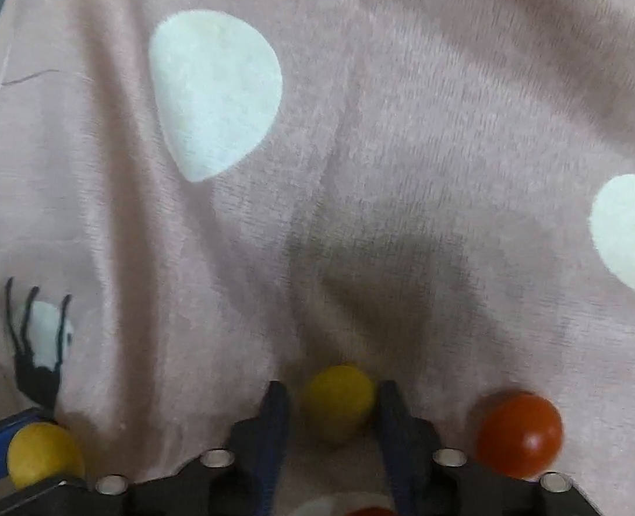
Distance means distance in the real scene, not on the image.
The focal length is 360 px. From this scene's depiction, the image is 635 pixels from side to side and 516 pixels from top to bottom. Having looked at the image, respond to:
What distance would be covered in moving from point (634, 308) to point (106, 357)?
188mm

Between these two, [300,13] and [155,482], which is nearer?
[155,482]

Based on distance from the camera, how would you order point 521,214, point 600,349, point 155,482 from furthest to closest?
point 521,214 > point 600,349 > point 155,482

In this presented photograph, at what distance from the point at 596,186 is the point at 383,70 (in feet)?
0.329

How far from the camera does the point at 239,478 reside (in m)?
0.069

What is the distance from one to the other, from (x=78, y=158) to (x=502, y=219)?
0.541 ft

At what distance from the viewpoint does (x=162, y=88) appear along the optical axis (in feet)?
0.402

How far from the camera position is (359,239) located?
120 millimetres

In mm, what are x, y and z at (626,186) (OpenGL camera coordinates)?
(134, 36, -112)

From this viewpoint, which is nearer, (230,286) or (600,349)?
(600,349)

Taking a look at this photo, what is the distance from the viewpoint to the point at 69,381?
106 mm

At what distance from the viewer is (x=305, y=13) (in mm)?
121

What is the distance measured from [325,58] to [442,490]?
144mm

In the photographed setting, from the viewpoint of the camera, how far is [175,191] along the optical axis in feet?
0.432

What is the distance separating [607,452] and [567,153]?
117 mm

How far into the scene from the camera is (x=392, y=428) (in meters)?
0.086

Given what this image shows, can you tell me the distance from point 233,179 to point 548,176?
0.120 m

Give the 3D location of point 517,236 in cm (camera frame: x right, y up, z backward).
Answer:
(6.9, 0.9, -11.1)

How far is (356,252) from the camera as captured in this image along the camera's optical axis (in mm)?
120

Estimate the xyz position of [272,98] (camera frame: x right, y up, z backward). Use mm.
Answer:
(-17, 59, -121)

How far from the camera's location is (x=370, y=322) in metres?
0.119

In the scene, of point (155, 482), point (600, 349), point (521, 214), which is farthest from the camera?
point (521, 214)
